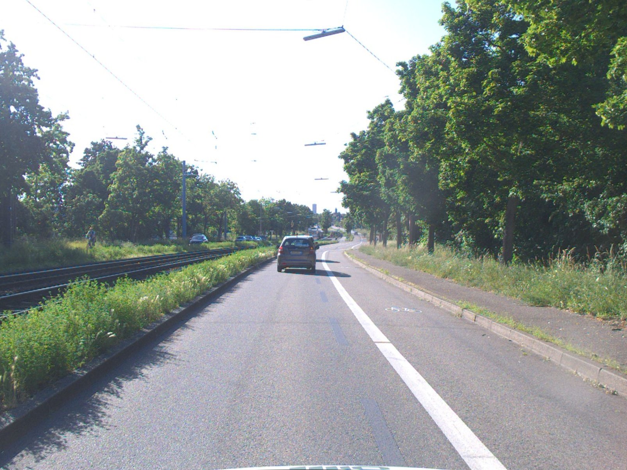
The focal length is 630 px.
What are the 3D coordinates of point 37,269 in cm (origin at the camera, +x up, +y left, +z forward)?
(-122, 1033, 2356)

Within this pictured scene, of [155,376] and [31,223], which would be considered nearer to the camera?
[155,376]

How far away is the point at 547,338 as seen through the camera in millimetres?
9052

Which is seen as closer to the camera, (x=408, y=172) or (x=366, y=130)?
(x=408, y=172)

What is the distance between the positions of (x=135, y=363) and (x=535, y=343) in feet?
18.5

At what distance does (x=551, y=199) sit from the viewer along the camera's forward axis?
26.6m

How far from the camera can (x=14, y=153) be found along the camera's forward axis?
30.5m

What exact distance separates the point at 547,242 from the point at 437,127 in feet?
37.6

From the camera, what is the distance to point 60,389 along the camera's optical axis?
18.4ft

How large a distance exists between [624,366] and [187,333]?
5.96 meters

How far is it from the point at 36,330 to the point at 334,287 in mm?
13555

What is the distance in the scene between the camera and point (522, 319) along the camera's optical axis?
1123cm

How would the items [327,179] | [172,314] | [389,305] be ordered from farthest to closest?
[327,179]
[389,305]
[172,314]

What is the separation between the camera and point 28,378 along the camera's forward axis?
5415 millimetres

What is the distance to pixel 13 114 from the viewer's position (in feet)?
109

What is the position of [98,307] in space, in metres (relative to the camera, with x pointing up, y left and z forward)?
(-0.85, 2.64, 7.76)

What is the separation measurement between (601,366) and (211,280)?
11373 millimetres

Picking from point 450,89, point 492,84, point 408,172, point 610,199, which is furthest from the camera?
point 408,172

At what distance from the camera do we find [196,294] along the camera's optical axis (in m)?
13.8

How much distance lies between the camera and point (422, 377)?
6978 millimetres

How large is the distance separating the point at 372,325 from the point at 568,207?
52.7 ft

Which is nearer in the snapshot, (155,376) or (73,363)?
(73,363)

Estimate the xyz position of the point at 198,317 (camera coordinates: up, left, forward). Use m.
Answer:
(-1.44, 2.09, 11.55)
